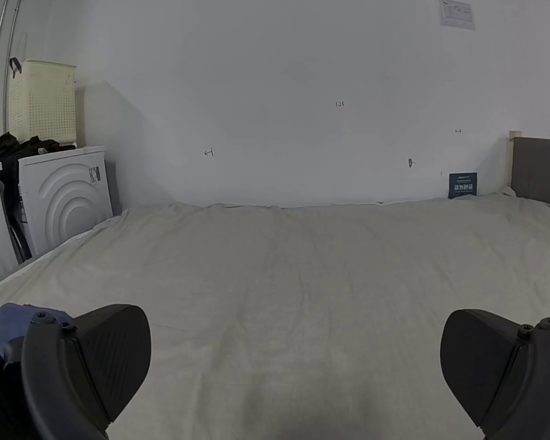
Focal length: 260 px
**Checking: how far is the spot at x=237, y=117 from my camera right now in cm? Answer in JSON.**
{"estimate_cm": 116.1}

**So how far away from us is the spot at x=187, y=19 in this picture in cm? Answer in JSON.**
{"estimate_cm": 102.3}

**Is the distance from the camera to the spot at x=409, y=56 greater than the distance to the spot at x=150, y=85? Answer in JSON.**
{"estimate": false}

